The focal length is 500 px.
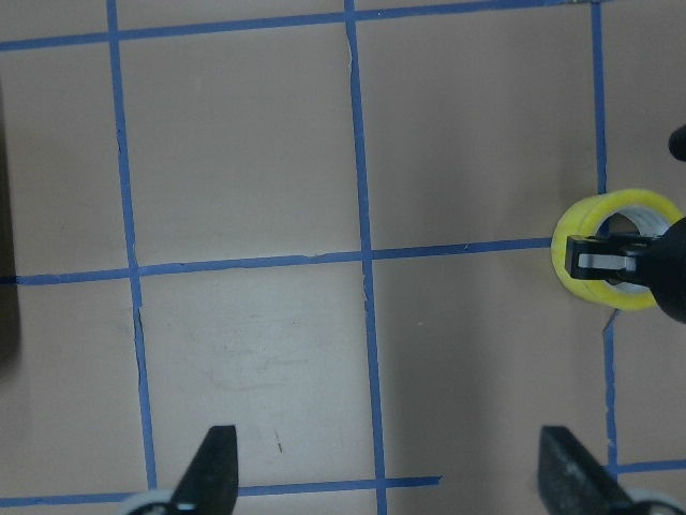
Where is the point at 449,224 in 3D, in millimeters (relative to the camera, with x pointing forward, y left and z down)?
(507, -104, -33)

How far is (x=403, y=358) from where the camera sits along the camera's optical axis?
51.5cm

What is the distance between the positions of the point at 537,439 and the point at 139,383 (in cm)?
42.1

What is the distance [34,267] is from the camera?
519 millimetres

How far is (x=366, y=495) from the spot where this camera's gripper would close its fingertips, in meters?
0.411

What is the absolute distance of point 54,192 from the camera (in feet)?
1.689

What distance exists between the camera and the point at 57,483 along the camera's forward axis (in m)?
0.530

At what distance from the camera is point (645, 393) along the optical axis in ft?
1.675

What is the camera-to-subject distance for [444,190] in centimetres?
50.6

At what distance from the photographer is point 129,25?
50.4 centimetres

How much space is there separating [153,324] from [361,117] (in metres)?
0.304

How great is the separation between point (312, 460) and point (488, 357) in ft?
0.701

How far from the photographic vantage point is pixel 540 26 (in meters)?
0.494

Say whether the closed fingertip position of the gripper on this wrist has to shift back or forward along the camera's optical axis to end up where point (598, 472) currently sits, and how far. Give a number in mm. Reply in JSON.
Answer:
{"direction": "back", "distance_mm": 43}

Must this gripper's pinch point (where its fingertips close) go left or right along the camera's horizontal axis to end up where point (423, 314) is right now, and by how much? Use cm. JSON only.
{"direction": "right", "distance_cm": 6.7}

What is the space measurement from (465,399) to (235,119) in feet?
1.227

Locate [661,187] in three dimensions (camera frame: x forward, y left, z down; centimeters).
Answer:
(50.0, -31.7, -7.0)

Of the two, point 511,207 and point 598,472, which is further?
point 511,207

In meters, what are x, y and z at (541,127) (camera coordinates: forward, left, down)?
(0.499, -0.196, -0.130)

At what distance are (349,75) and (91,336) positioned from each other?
1.252 feet

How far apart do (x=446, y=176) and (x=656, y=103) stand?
8.71 inches

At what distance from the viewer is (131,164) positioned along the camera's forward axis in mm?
512

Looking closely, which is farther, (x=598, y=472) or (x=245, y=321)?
(x=245, y=321)

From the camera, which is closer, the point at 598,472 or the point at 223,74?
the point at 598,472

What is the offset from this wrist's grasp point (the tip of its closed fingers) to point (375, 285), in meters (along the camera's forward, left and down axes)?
(0.352, -0.017, -0.028)
